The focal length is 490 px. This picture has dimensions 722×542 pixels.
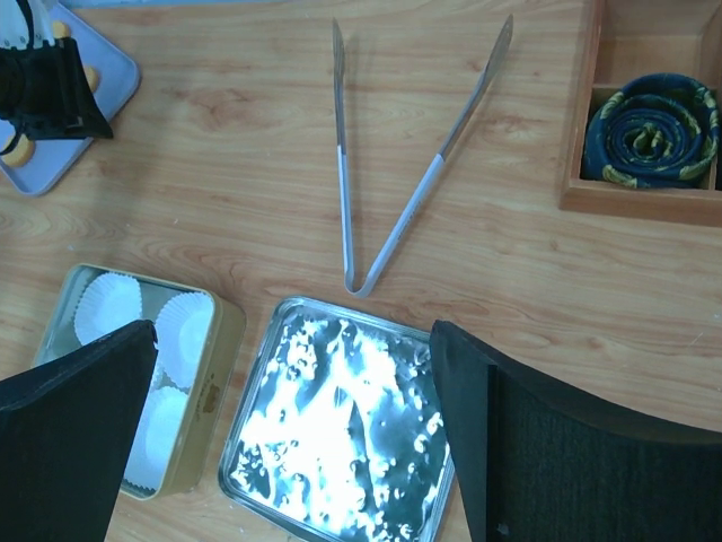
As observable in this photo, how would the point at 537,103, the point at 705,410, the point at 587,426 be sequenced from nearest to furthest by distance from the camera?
the point at 587,426 < the point at 705,410 < the point at 537,103

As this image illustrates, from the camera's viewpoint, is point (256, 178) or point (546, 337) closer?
point (546, 337)

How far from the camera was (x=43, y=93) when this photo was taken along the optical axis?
1.471ft

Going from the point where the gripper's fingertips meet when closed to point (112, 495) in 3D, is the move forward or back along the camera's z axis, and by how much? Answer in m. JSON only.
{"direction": "back", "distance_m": 0.035}

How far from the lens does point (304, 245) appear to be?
0.471m

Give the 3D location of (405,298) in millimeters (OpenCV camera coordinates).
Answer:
(38, 24, 435)

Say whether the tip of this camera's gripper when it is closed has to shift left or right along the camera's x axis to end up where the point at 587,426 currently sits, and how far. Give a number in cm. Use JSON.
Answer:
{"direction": "right", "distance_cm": 5.4}

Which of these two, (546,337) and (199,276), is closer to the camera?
(546,337)

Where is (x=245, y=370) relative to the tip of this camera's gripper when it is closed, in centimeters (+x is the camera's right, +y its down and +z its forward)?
(-8.8, 7.6, 30.3)

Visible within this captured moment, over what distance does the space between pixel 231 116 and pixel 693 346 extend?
478 mm

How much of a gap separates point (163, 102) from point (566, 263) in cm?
48.2

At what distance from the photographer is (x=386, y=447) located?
15.78 inches

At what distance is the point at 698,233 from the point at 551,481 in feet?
1.298

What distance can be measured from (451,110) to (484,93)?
0.033 m

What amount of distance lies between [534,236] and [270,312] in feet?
0.802

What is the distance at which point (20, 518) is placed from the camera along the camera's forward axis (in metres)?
0.076

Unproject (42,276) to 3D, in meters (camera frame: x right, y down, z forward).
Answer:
(-0.380, 0.006, 0.540)

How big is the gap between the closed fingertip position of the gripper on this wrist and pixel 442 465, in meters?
0.288

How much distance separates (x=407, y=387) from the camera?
0.410 meters

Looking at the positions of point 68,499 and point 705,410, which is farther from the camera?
point 705,410

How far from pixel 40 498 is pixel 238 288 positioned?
400 mm

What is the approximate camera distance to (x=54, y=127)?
476 mm

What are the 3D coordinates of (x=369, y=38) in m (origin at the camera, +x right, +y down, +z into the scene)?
(0.008, -0.250, 0.524)

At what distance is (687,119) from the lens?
37.5 centimetres

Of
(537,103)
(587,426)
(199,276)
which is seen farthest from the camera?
(199,276)

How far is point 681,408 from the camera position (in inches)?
14.45

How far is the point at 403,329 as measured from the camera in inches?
16.47
